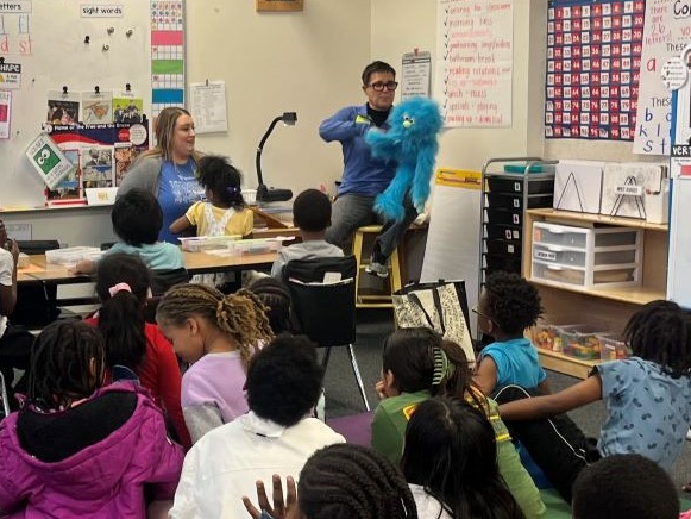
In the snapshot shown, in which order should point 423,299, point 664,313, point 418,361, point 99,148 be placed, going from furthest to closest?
1. point 99,148
2. point 423,299
3. point 664,313
4. point 418,361

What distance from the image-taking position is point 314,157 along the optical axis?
25.4ft

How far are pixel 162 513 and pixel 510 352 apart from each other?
1238 millimetres

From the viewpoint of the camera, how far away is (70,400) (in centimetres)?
319

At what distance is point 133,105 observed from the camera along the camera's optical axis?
7060 millimetres

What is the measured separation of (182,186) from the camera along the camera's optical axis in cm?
619

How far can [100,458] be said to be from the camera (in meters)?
3.16

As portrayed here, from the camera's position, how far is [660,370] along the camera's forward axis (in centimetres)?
367

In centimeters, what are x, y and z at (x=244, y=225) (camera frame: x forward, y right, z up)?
(587, -50, 17)

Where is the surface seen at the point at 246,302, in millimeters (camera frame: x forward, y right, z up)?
(3710, -307, -135)

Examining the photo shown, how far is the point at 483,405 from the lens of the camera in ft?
9.98

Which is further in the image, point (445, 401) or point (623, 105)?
point (623, 105)

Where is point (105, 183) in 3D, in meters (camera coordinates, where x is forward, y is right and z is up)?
(7.03, -1.42, 0.44)

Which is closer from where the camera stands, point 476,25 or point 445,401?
point 445,401

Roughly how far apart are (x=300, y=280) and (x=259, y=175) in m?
2.36

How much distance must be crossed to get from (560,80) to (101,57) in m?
2.64

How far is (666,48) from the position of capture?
18.4ft

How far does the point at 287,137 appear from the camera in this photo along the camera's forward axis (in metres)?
7.63

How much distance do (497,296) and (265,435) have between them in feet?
4.05

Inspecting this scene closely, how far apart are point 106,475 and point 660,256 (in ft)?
11.4

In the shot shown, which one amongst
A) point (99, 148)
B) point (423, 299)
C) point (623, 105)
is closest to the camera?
point (423, 299)

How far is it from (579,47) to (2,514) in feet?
12.7
